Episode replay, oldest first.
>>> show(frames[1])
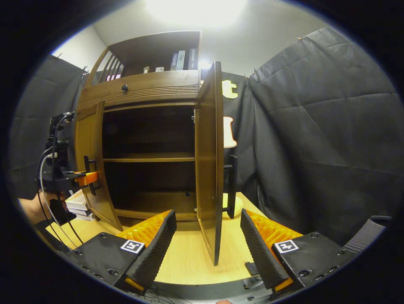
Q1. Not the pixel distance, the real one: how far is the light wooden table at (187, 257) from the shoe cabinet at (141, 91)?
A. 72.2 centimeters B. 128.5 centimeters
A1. A

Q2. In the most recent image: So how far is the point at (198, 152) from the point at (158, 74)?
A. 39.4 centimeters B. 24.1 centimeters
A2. A

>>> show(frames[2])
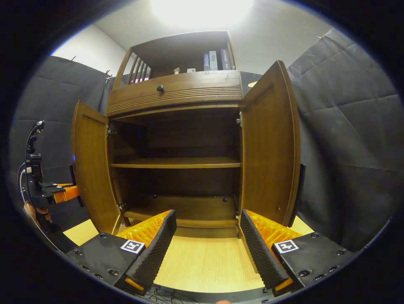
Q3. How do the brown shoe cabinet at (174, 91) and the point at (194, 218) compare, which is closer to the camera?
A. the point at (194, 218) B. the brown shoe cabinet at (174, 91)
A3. B

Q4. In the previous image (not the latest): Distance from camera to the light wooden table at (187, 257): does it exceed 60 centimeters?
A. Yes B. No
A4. B

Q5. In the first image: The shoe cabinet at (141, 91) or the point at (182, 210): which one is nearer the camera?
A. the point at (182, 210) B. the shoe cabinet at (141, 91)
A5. B

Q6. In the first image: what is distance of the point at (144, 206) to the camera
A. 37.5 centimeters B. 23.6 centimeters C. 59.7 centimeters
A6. C

